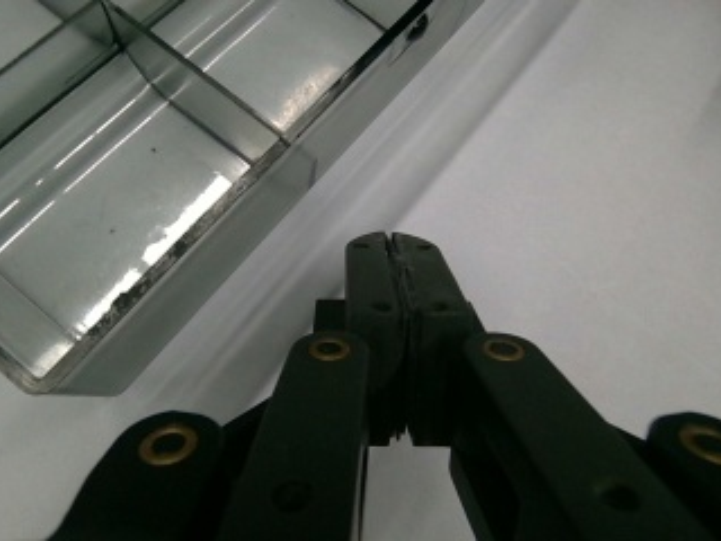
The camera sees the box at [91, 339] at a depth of 3 in.
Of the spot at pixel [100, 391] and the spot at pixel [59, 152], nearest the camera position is the spot at pixel [100, 391].
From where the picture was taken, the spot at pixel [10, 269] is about 4 in away.
